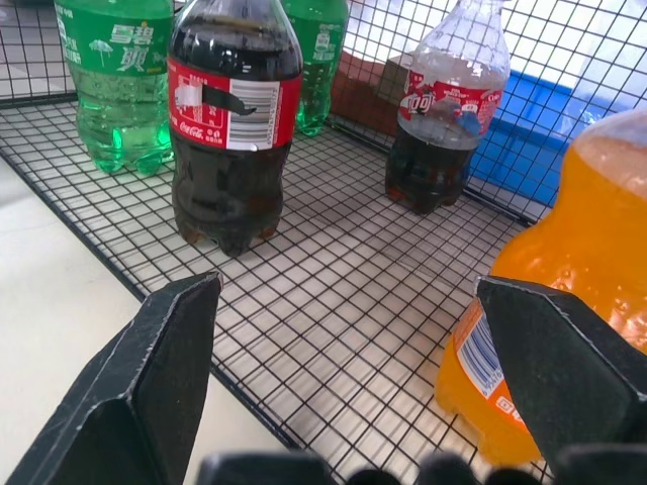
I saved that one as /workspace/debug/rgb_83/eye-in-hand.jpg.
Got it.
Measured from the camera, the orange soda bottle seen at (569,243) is 12.9 cm away.
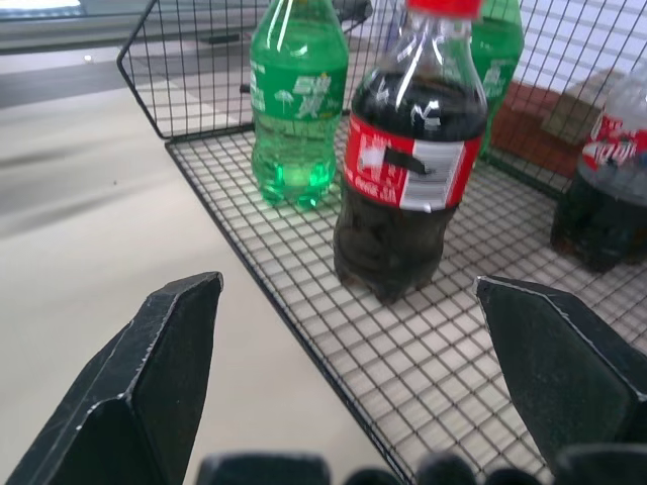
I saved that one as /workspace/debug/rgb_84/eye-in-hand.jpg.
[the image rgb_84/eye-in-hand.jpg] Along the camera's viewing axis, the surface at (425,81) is 17.1 cm out.
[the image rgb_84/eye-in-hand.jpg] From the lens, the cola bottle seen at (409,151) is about 17.7 cm away.
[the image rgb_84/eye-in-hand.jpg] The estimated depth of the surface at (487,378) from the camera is 20.8 cm.
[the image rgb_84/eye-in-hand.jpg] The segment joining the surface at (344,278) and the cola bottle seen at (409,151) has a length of 9.3 cm.
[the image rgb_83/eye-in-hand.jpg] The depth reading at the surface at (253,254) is 24.9 cm.
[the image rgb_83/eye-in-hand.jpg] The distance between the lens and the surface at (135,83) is 24.3 cm.
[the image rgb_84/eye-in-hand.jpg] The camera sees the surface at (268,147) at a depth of 27.2 cm.
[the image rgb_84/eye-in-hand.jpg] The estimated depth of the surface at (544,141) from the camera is 36.2 cm.
